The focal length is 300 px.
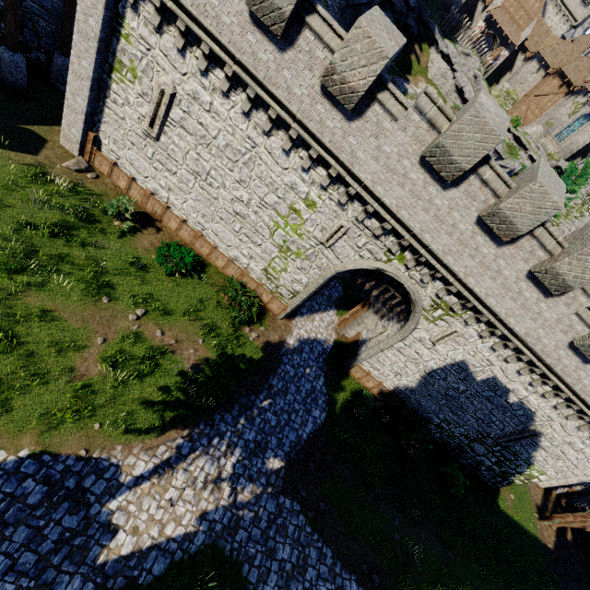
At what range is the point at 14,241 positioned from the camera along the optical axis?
10445 millimetres

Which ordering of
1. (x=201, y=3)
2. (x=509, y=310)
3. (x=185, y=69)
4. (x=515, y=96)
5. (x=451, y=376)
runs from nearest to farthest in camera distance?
(x=201, y=3) < (x=185, y=69) < (x=509, y=310) < (x=451, y=376) < (x=515, y=96)

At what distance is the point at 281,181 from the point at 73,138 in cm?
993

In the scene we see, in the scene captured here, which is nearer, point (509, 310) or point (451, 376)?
point (509, 310)

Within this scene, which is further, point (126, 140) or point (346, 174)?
point (126, 140)

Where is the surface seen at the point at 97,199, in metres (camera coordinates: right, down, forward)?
(-9.01, -4.35, 13.44)

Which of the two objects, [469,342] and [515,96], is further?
[515,96]

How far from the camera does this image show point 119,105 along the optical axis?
12492 millimetres

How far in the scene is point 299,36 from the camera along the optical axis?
29.9 feet

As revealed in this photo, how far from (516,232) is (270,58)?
33.0ft

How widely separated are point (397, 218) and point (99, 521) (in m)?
13.4

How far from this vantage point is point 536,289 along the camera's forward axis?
37.3 feet

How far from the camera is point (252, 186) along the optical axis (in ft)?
42.2

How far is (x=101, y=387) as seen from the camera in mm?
9773

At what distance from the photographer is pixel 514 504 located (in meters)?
20.9

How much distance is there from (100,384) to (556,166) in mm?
52659

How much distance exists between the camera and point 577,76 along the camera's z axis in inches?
1487

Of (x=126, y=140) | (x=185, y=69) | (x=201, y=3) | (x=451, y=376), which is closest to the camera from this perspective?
(x=201, y=3)

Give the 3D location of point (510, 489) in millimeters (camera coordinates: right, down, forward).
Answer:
(15768, 14282, 21609)

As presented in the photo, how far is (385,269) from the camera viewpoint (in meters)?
13.0

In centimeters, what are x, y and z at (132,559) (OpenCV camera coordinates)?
(-444, 721, 805)

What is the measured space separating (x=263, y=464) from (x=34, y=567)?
6769 mm

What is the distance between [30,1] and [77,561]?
889 inches
